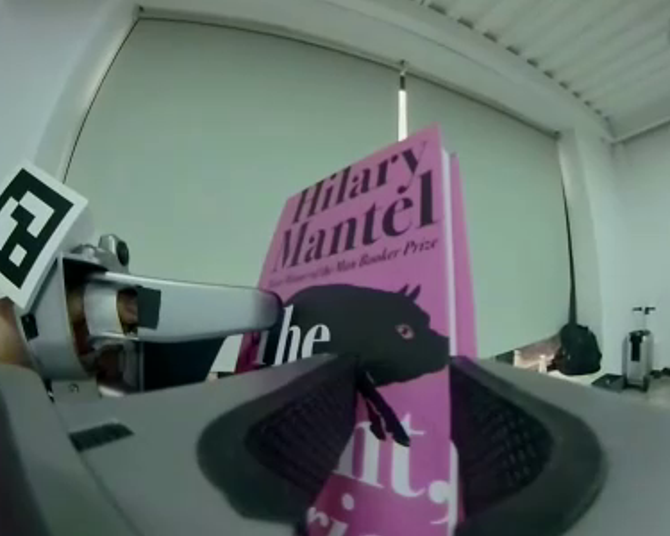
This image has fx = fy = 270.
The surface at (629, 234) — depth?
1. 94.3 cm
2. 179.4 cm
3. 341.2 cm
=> 2
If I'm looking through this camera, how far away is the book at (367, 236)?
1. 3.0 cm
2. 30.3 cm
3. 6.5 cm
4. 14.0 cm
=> 4
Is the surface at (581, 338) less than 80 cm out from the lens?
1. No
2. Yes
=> 1
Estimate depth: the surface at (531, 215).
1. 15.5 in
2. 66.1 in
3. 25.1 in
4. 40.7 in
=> 2
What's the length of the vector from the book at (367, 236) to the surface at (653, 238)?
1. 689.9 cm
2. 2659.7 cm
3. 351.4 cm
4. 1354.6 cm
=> 3
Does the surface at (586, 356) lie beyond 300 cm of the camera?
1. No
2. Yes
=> 1
